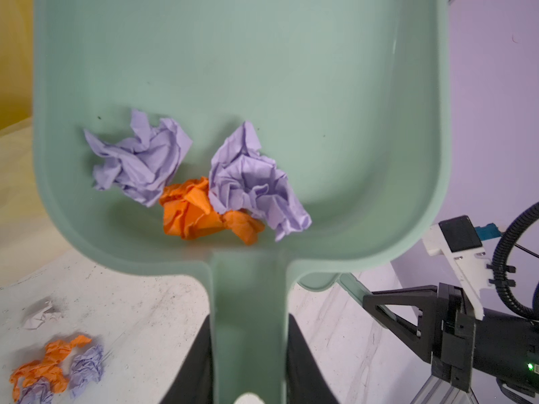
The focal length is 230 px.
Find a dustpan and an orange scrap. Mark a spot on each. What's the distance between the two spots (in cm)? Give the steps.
Dustpan: at (331, 72), depth ≈ 10.0 cm
Orange scrap: at (190, 219), depth ≈ 9.7 cm
Gap across the image ≈ 8.6 cm
Depth gap = 10.0 − 9.7 = 0.3 cm
Total distance = √(gap across the image² + depth gap²) = √(8.6² + 0.3²) = 8.6 cm
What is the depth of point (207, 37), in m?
0.098
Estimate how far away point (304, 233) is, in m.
0.101
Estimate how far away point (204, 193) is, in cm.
9.8
